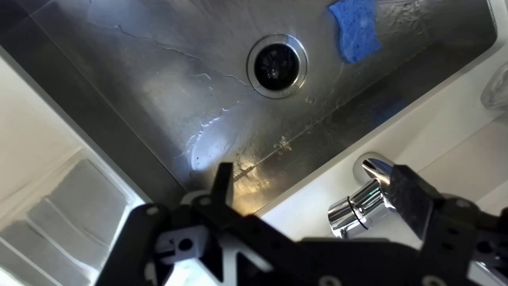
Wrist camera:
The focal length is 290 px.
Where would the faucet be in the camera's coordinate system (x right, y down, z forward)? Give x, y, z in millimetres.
126, 89, 369
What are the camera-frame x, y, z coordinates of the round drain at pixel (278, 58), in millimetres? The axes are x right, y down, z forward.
41, -159, 539
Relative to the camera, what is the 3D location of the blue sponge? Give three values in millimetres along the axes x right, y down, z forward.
173, -232, 514
